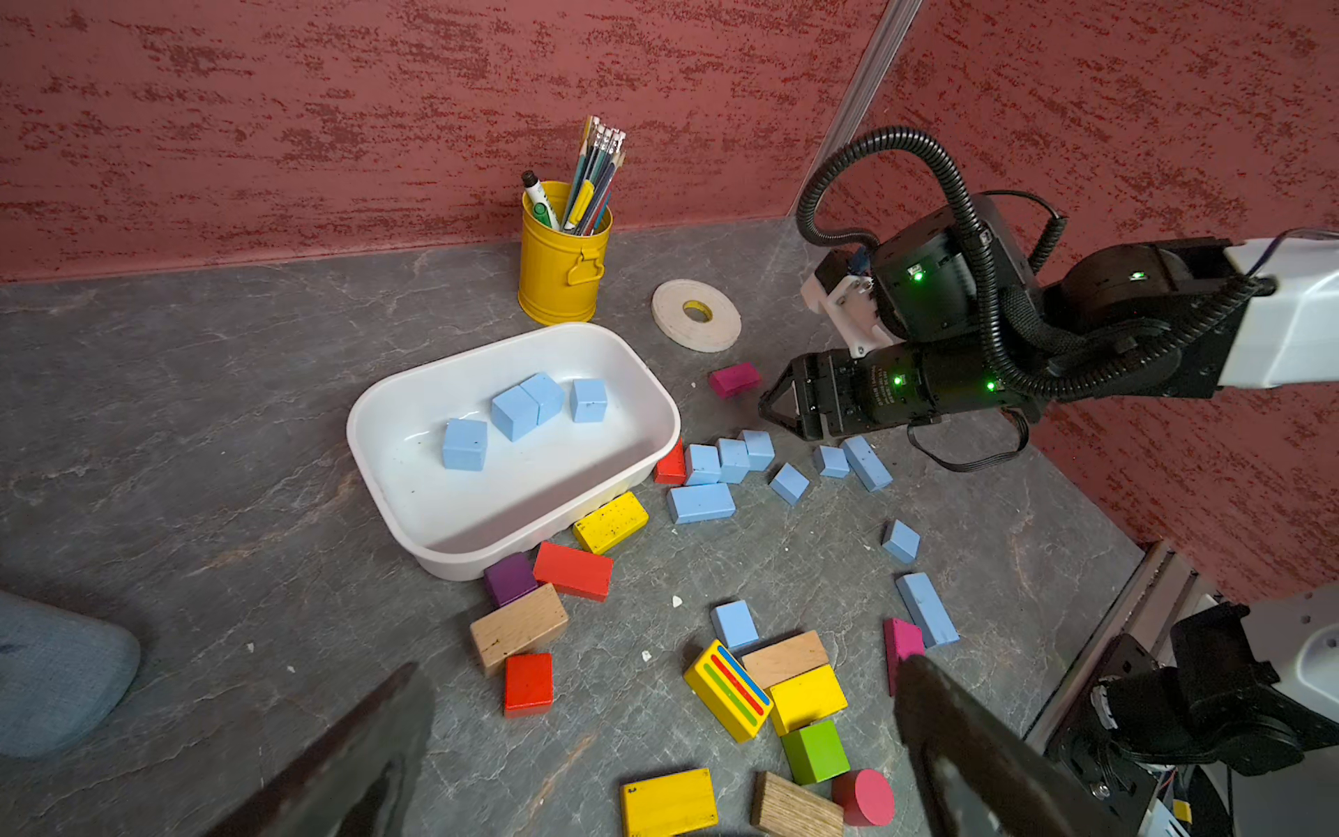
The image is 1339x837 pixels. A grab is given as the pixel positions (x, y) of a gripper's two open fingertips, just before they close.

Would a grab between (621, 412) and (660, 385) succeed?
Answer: Yes

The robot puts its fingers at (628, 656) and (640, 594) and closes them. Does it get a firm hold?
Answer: No

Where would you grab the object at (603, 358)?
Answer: [[489, 610], [515, 515]]

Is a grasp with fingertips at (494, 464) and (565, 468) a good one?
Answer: No

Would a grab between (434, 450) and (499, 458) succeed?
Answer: Yes

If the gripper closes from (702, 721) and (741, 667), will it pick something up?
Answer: Yes

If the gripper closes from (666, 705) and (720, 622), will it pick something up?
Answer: Yes

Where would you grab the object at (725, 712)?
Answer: [[670, 659], [772, 725]]

